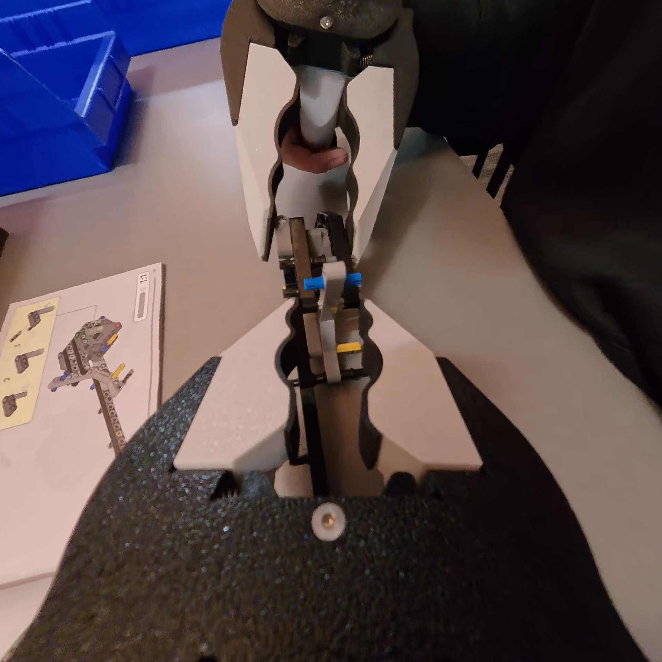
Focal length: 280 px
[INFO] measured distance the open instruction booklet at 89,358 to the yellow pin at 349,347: 18.5 cm
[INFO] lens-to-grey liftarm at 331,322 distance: 14.9 cm
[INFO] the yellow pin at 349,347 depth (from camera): 16.1 cm
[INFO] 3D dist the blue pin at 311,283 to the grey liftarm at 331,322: 3.0 cm
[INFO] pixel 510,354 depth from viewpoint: 16.9 cm
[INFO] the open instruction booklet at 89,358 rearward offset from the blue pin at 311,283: 7.0 cm
